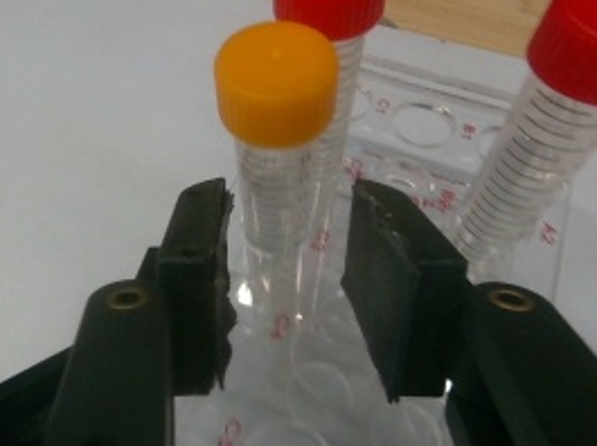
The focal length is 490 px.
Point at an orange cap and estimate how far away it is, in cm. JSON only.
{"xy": [275, 61], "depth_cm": 7.9}
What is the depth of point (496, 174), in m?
0.101
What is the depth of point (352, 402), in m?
0.156
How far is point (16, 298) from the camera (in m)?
0.190
